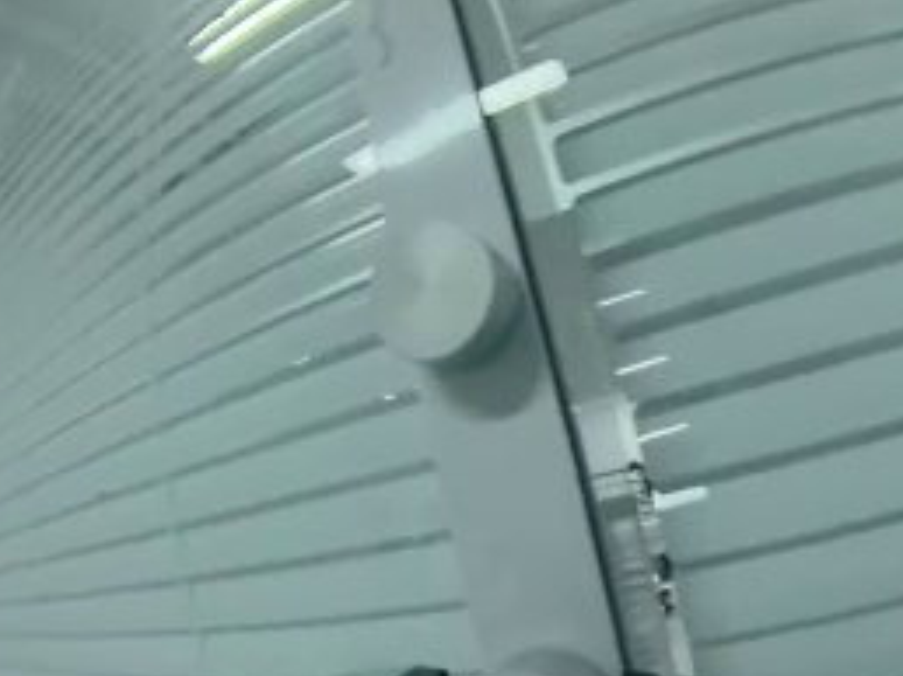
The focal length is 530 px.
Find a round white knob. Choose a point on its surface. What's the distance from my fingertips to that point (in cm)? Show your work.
Where the fingertips would meet: at (494, 658), depth ≈ 10.7 cm
Round white knob: at (442, 295), depth ≈ 11.5 cm
Forward = object depth - fingertip depth = 11.5 - 10.7 = 0.8 cm
Right of the fingertips ≈ -1.2 cm
Down from the fingertips ≈ -7.8 cm
Total distance = √(forward² + right² + down²) = √(0.8² + (-1.2)² + (-7.8)²) = 7.9 cm
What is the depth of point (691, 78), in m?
0.143
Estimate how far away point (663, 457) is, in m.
0.139
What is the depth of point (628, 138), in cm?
14.8
